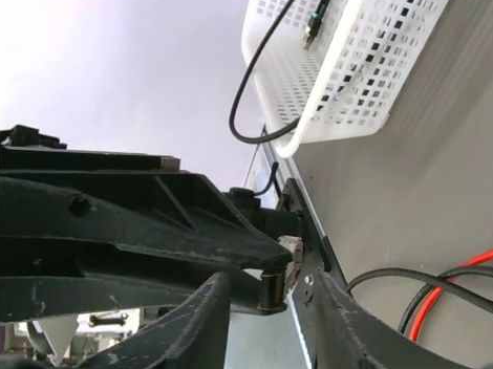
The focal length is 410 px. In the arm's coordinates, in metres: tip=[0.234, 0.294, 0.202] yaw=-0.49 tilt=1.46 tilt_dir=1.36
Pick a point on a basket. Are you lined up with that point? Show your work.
Basket: at (341, 84)
Where the gripper would land if lowered straight down: (274, 279)
Gap right in the image ≈ -0.102 m (as if seen from straight overhead; perspective puts the point's pixel right of the landing spot)
Gap up in the image ≈ 0.208 m
Image right, in the arm's axes = (cos(yaw), sin(yaw)) = (cos(-0.49), sin(-0.49)) = (0.882, -0.471)
Image up, in the arm's axes = (-sin(yaw), cos(yaw)) = (0.471, 0.882)
Move = gap right × image right + gap up × image up = -0.102 × (0.882, -0.471) + 0.208 × (0.471, 0.882) = (0.008, 0.231) m
New position = tip + move = (0.234, 0.294) + (0.008, 0.231) = (0.242, 0.525) m
Distance to move = √(0.008² + 0.231²) = 0.231 m
Lined up (within 0.02 m)? 0.231 ≥ 0.02, so no
